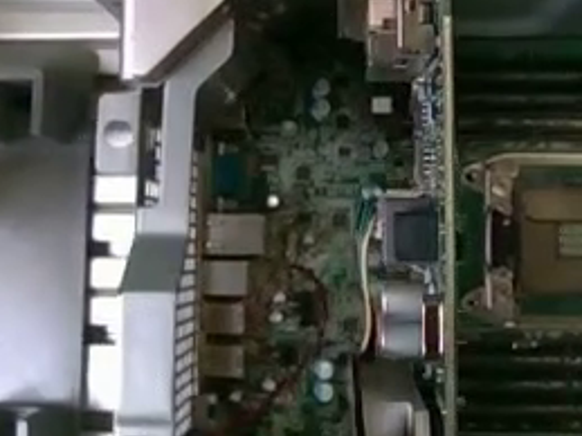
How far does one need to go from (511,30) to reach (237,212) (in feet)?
0.48

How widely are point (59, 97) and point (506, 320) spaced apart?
22.3 cm

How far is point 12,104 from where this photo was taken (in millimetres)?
406

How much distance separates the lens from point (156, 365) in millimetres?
249

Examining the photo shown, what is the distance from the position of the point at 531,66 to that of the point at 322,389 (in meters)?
0.17

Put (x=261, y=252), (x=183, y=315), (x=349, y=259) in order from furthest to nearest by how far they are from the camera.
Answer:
(x=349, y=259)
(x=261, y=252)
(x=183, y=315)

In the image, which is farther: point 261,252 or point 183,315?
point 261,252

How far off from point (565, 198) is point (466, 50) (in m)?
0.08

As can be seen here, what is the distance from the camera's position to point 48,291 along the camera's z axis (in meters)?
0.42

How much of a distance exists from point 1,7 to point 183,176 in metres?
0.22

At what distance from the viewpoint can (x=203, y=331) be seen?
377mm

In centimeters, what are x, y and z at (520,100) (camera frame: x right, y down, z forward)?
(10.3, -5.3, 39.2)

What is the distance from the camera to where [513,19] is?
368mm

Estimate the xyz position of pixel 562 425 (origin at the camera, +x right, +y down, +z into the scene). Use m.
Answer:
(0.116, 0.088, 0.384)

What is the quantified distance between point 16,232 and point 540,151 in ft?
0.81

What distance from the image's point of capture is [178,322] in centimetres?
26.3

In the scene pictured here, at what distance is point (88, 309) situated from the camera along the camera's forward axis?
1.396 feet

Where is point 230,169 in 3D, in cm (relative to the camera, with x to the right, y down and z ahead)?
(-2.7, -2.2, 39.7)

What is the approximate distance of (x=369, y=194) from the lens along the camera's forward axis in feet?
1.28

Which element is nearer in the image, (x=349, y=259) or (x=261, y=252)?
(x=261, y=252)

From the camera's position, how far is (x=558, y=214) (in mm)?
389

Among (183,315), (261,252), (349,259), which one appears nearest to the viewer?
(183,315)
